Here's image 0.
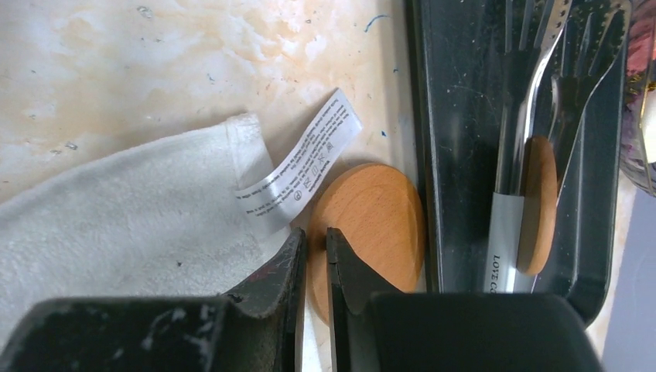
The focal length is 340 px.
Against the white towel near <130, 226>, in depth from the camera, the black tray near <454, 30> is farther.
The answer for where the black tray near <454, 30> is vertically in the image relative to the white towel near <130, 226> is up.
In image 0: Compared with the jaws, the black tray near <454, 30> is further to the right in the image.
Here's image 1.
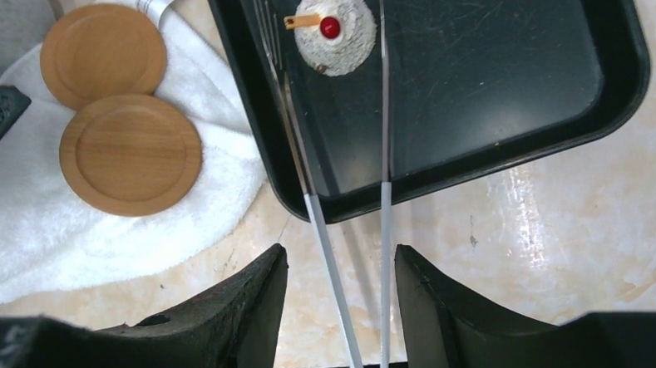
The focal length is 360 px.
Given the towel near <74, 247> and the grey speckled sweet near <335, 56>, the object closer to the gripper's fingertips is the grey speckled sweet.
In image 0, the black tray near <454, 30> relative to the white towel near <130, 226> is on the right.
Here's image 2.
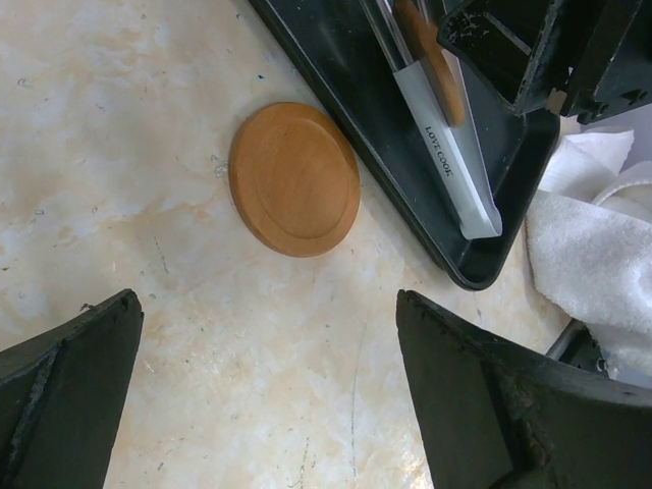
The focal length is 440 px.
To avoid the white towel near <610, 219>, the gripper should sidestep left.
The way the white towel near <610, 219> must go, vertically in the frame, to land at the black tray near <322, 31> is up.
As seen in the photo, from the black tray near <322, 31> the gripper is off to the left.
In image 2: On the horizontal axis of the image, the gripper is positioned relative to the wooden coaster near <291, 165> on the left.
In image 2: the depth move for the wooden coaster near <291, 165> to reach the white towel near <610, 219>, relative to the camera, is farther
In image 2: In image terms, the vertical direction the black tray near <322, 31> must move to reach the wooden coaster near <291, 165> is down.
